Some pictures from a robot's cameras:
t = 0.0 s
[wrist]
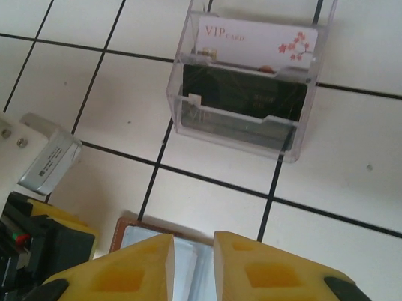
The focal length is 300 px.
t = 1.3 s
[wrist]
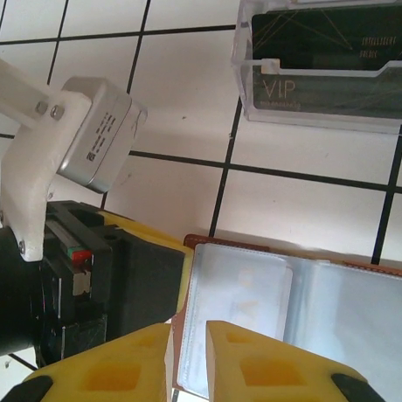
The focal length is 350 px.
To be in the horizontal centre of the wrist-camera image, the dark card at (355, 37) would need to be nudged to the left.
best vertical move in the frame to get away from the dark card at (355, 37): down
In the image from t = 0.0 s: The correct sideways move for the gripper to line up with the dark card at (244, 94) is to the right.
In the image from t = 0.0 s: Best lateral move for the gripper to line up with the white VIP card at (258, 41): right.
